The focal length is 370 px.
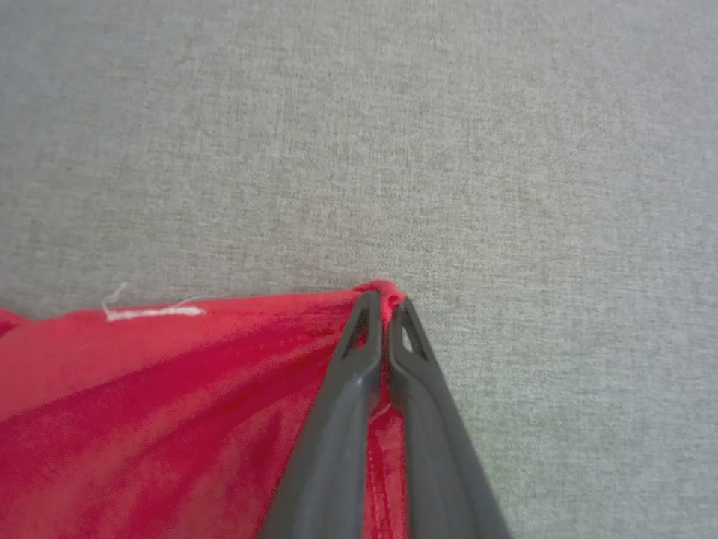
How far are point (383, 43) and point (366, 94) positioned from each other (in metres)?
0.023

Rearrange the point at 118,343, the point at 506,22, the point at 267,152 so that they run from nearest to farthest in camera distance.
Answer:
the point at 118,343 → the point at 267,152 → the point at 506,22

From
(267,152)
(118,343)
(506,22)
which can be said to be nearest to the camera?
(118,343)

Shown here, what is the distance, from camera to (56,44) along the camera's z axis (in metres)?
0.120

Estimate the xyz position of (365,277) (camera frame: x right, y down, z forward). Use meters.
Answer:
(0.002, 0.003, 0.114)

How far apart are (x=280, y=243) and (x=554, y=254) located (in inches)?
3.52

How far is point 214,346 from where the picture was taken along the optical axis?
4.01 inches

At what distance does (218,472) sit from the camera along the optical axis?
0.098 m

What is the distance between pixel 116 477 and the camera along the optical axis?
95 mm

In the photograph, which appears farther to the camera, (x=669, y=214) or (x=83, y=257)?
(x=669, y=214)

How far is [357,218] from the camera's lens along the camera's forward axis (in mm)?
117

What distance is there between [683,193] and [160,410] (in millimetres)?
188

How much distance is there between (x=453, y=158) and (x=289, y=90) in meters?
0.059

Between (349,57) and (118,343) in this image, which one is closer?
(118,343)

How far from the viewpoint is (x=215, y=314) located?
104mm

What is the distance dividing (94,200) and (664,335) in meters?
0.188

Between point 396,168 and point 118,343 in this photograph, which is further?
point 396,168

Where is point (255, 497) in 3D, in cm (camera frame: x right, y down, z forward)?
(-2.7, 6.0, 9.7)

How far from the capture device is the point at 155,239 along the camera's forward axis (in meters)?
0.111

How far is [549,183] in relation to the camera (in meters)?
0.126

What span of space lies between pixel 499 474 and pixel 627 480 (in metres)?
0.043

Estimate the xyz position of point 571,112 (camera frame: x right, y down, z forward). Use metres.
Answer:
(0.079, -0.058, 0.133)

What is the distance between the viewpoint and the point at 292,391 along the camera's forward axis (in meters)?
0.104
